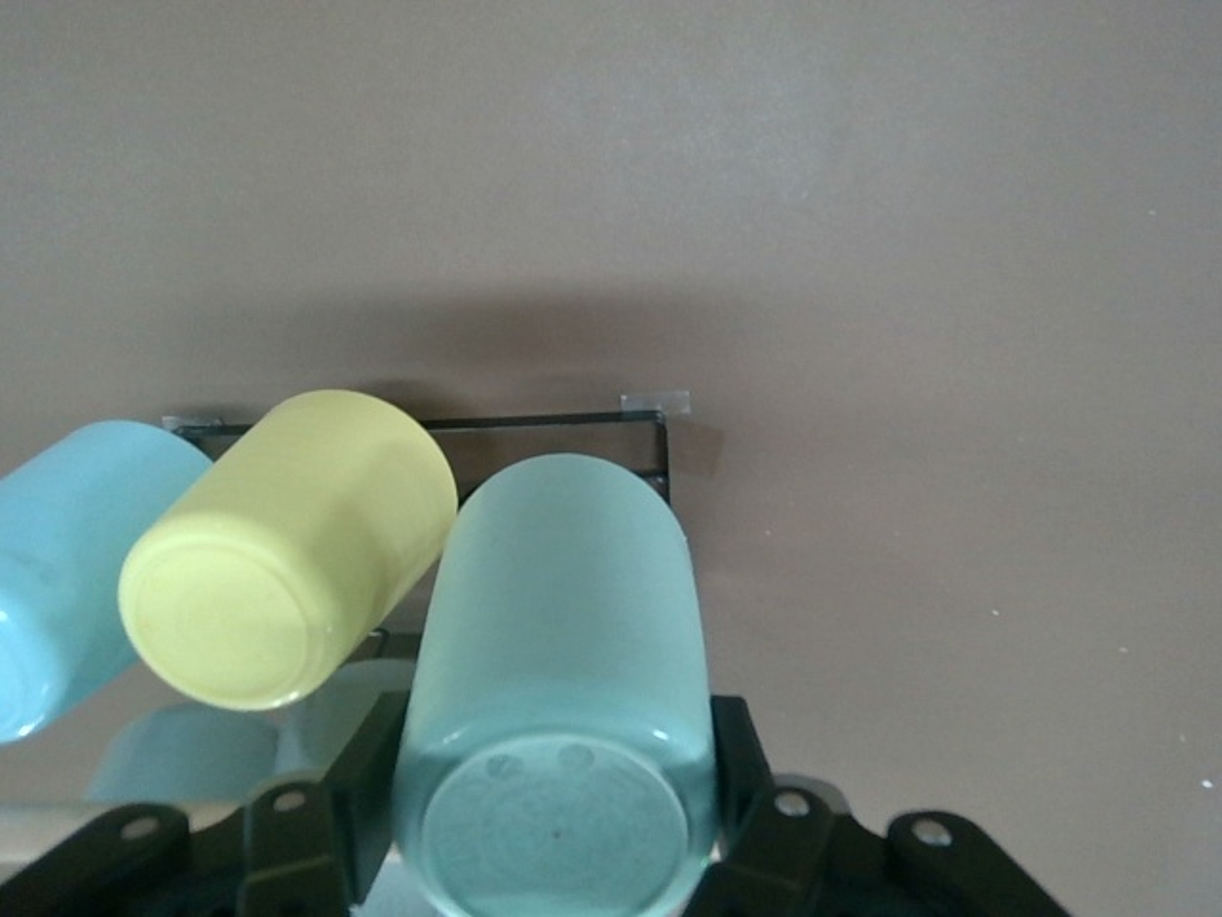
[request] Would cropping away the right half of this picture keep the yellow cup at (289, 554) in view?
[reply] yes
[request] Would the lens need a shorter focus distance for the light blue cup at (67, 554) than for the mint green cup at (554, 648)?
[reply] no
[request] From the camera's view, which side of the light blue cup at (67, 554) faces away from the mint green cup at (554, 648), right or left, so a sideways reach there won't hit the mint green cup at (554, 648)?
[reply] left
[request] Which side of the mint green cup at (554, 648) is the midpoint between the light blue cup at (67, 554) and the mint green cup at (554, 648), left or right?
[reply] left
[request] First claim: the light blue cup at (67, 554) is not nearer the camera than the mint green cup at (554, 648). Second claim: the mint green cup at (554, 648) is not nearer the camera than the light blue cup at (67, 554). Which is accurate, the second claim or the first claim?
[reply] the first claim
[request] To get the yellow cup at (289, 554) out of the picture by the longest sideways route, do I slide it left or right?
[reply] right
